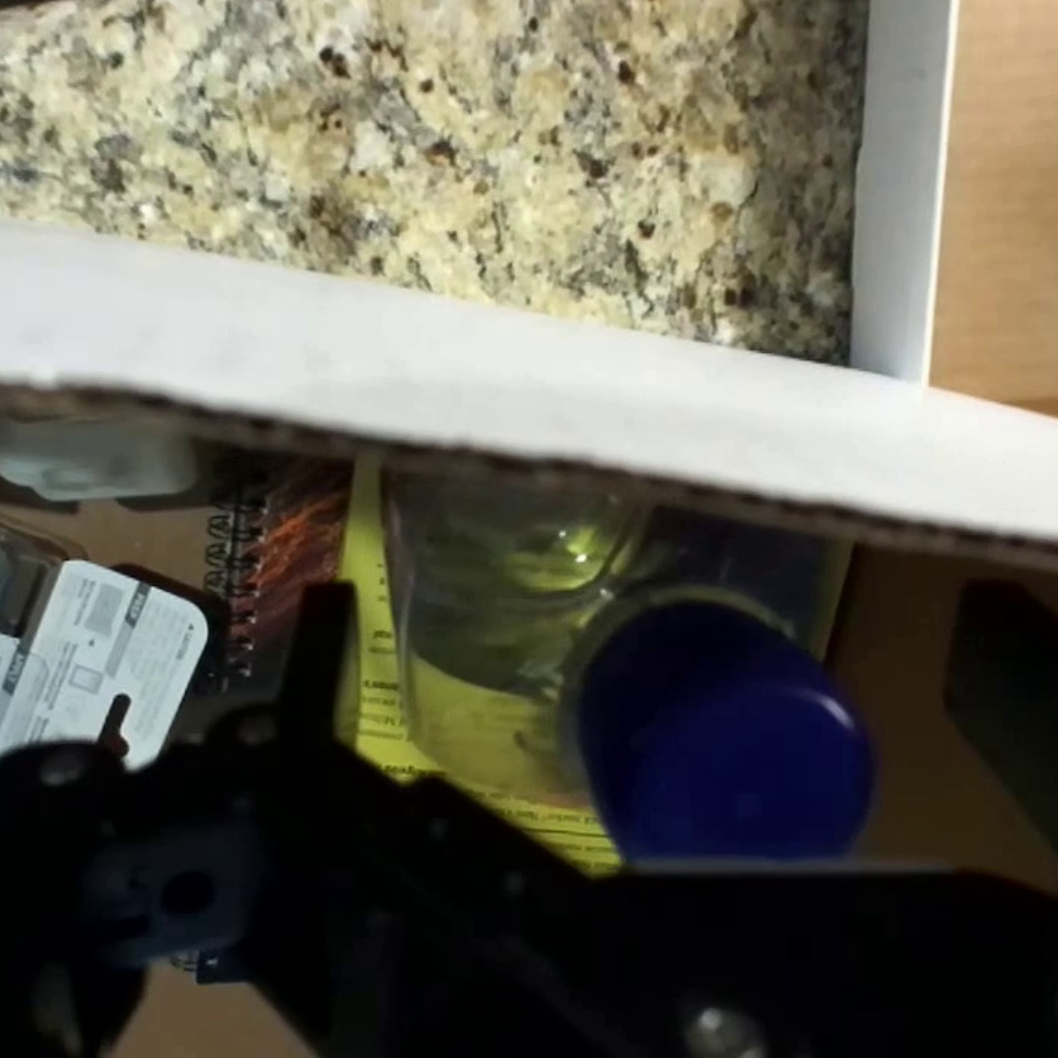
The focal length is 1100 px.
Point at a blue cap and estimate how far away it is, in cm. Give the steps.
Location: (720, 732)
Endpoints: (576, 731), (862, 728)
Size in pixels = sqrt((862 - 576)^2 + (731 - 728)^2) = 286 px
True size: about 3.0 cm
Distance = focal length * true size / size in pixels = 1100 * 3.0 / 286 = 11.5 cm
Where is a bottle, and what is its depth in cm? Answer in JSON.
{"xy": [619, 692], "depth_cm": 12.2}
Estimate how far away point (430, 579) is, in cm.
17.0
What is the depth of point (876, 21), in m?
0.307
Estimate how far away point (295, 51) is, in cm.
30.0
